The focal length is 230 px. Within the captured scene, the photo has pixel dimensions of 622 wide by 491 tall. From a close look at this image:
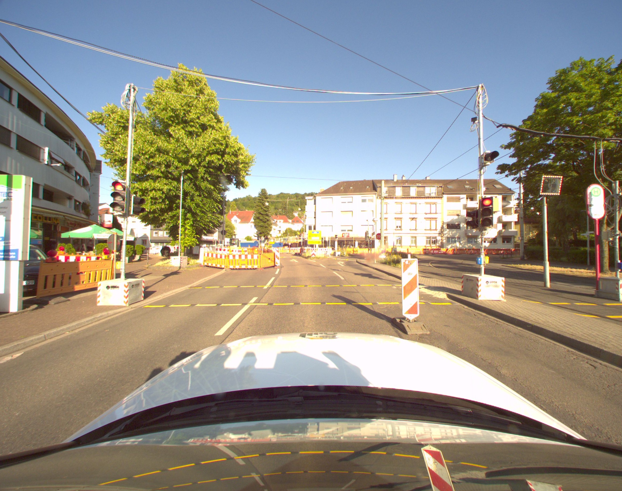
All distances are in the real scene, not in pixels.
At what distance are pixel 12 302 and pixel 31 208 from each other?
83.4 inches

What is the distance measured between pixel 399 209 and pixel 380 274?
38.6m

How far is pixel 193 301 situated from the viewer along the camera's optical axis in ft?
21.9

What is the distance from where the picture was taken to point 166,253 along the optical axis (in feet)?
94.5

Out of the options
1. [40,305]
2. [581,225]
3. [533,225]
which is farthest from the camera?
[533,225]

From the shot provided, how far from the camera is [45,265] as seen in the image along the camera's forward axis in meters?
6.30

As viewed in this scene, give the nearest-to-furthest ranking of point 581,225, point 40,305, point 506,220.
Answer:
1. point 40,305
2. point 581,225
3. point 506,220

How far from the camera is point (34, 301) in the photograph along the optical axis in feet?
19.8

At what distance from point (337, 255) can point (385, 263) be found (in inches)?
587

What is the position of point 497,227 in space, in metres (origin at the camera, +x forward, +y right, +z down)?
(46.38, 36.22, -3.19)

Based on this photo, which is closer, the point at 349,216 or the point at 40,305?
the point at 40,305

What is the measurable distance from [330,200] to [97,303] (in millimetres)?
45647

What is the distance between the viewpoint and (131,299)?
6.32m

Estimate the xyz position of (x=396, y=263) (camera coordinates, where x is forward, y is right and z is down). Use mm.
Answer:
(16904, 5865, 1399)

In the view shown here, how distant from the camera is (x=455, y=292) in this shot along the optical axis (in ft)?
23.3

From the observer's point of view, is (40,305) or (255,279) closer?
(40,305)

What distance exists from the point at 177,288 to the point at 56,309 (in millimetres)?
3491

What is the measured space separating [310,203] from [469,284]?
151 feet

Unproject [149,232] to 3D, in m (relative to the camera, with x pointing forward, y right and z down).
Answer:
(60.62, -43.18, -3.06)

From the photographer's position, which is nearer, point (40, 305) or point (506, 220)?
point (40, 305)

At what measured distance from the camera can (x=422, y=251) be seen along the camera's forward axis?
40.9 m

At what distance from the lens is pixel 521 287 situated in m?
9.17

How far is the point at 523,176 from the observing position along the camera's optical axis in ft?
52.4
